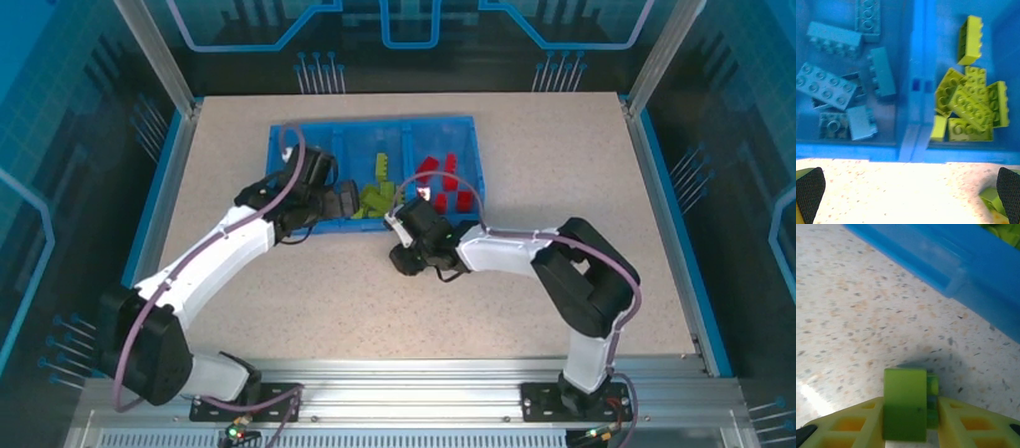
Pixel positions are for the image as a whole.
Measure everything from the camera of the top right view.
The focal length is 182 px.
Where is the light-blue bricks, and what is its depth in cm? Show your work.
Pixel: (830, 86)
Opposite edges: (797, 74), (851, 98)
Apparent size = √((851 - 797)² + (98 - 74)²) = 59 px
True size ≈ 6.3 cm
Distance = focal length · true size / apparent size = 182 · 6.3 / 59 = 19.4 cm
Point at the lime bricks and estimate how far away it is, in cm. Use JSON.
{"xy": [971, 105], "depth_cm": 24.2}
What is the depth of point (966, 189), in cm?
25.1
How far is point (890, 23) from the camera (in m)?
0.272
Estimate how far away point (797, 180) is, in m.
0.074
